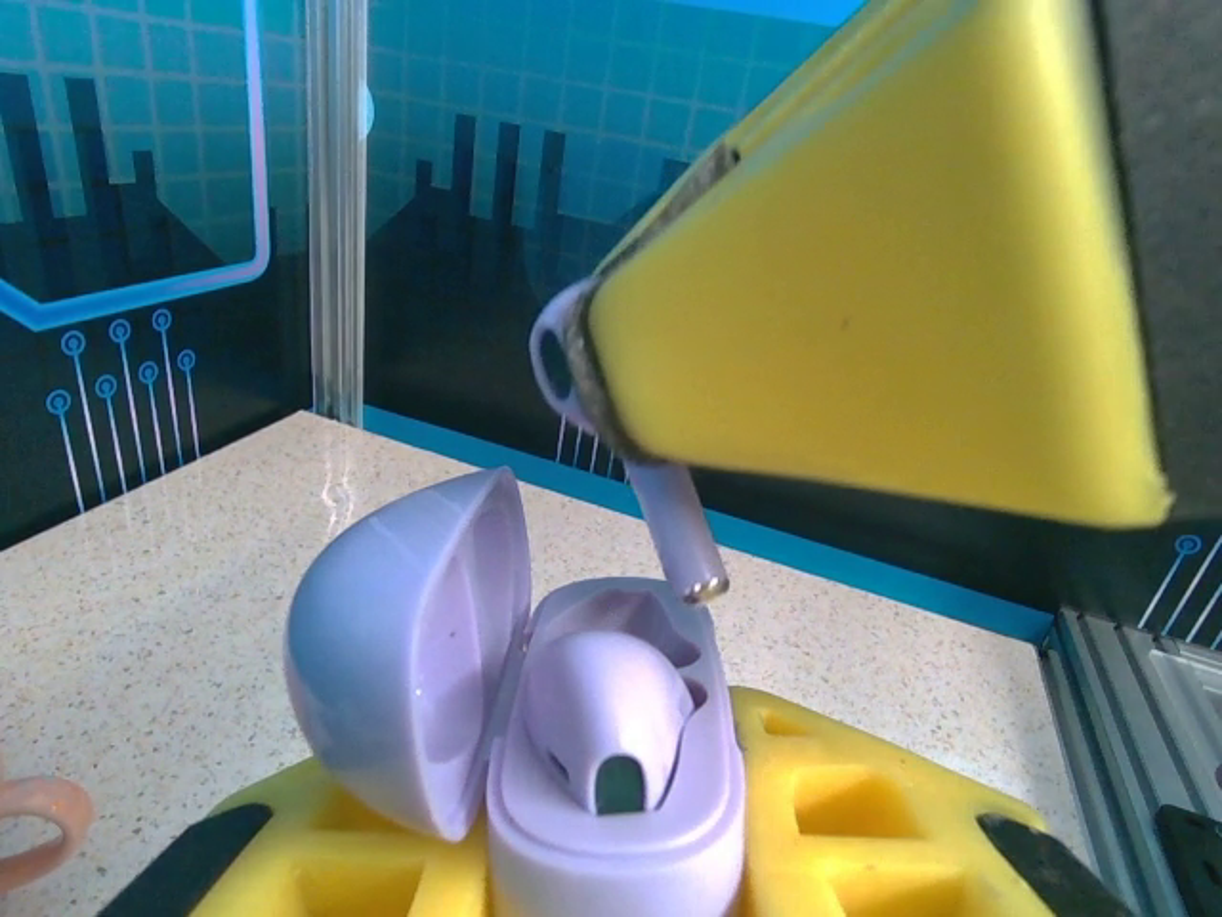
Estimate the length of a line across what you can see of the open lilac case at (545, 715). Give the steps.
Actual size ~ 4.0 cm
Edges: (336, 541), (740, 877)
Size in pixels = sqrt((740 - 336)**2 + (877 - 541)**2) = 525 px
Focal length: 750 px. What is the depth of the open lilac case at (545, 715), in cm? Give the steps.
Distance from the camera = focal length * actual size / size in pixels = 750 * 4.0 / 525 = 5.7 cm
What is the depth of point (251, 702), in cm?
42.2
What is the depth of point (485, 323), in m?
0.72
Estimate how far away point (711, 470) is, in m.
0.70
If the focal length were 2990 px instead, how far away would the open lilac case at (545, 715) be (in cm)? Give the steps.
Distance from the camera = focal length * actual size / size in pixels = 2990 * 4.0 / 525 = 22.8 cm
